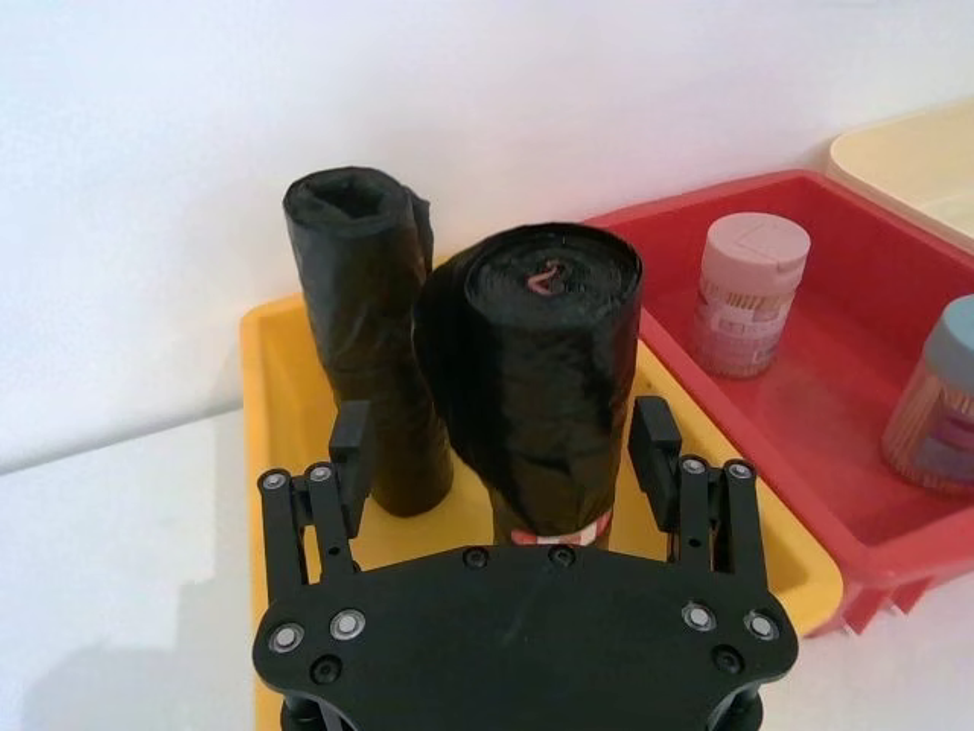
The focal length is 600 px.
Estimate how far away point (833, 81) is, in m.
0.385
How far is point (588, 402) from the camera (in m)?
0.161
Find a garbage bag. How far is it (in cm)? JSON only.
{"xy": [533, 367], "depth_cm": 14.5}
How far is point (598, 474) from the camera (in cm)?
18.0
